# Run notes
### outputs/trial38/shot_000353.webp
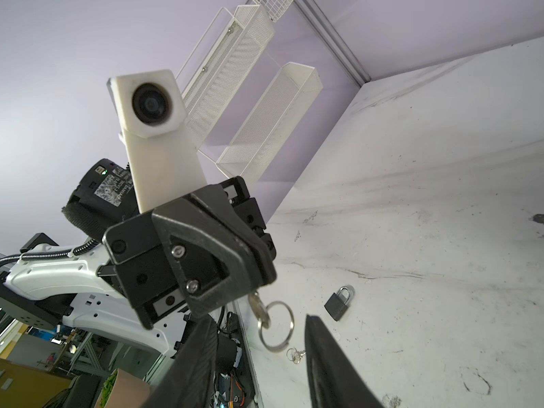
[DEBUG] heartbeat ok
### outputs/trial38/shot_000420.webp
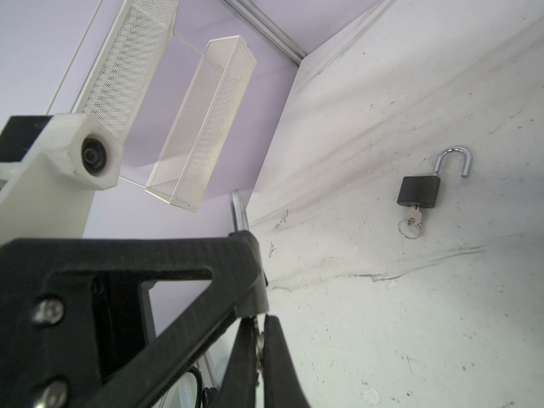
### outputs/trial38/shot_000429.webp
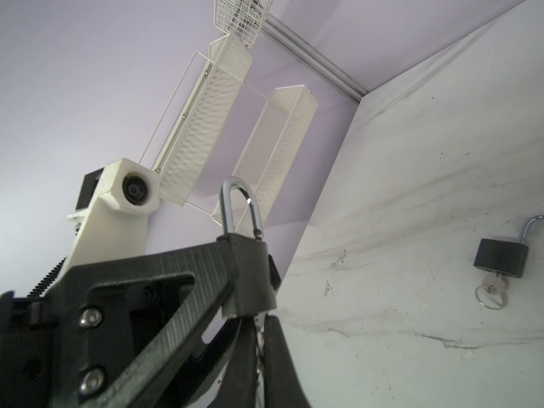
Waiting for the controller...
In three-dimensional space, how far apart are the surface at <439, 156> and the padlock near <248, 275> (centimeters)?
37.0 cm
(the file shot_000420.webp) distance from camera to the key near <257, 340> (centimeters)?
8.1 cm
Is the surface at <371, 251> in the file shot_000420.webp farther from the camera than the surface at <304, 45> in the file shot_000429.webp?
Nope
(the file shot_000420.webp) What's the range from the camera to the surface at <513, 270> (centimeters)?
17.3 cm
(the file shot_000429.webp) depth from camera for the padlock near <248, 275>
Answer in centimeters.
8.8 cm
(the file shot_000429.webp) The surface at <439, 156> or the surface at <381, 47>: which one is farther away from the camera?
The surface at <381, 47>
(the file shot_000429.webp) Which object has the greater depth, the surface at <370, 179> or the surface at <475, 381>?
The surface at <370, 179>
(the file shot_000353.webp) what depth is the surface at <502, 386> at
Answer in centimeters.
22.6 cm
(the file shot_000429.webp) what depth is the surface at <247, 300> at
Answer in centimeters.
8.3 cm
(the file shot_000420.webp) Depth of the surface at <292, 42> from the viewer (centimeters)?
62.7 cm
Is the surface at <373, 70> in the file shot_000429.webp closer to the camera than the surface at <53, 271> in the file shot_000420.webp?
Nope
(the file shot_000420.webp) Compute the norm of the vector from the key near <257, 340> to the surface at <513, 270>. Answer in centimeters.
19.7 cm
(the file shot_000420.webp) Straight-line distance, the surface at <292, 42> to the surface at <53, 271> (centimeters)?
72.2 cm
